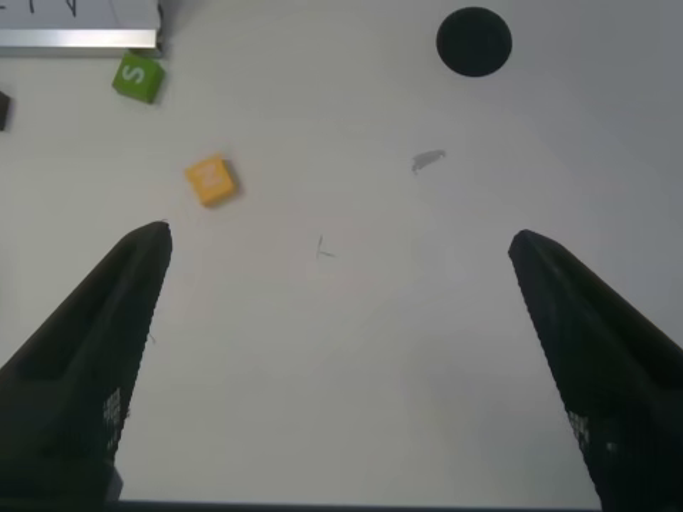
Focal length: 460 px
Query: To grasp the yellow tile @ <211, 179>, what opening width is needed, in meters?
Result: 0.028 m
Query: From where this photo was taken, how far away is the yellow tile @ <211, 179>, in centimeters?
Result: 34.4 cm
